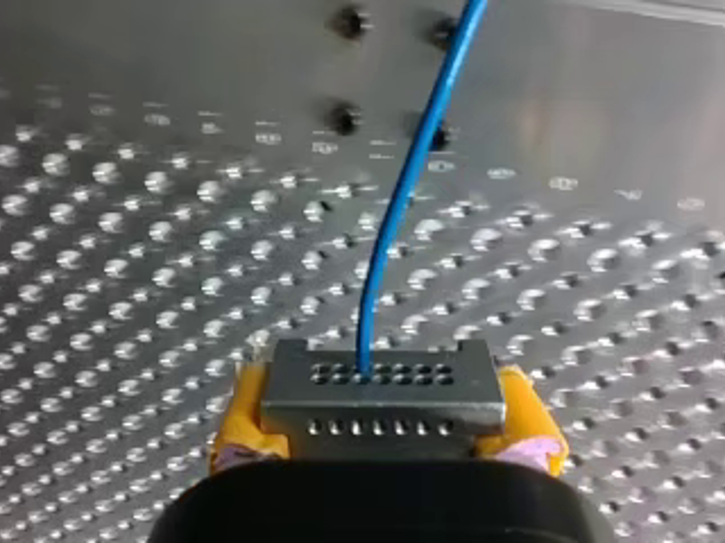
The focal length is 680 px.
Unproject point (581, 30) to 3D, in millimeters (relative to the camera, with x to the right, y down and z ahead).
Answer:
(64, -70, 201)

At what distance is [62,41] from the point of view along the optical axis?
23.4 centimetres

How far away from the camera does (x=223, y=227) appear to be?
25.6 cm

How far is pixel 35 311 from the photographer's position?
0.29 meters

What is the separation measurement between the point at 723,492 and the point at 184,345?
0.23 m

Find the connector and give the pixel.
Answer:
[384, 392]

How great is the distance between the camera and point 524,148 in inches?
8.66

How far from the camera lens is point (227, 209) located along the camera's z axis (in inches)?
9.91

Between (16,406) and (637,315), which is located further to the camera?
(16,406)

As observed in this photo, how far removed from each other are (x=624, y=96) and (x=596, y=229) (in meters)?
0.04

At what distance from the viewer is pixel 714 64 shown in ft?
0.65

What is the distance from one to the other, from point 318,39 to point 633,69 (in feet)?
0.31

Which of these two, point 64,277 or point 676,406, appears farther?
point 64,277

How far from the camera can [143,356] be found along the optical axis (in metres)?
0.29

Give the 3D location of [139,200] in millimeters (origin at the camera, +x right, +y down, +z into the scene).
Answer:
(-83, -27, 258)

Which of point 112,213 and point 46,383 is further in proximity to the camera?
point 46,383

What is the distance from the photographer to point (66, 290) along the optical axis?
28.5 cm

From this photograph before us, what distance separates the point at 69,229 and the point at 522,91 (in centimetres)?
17.8
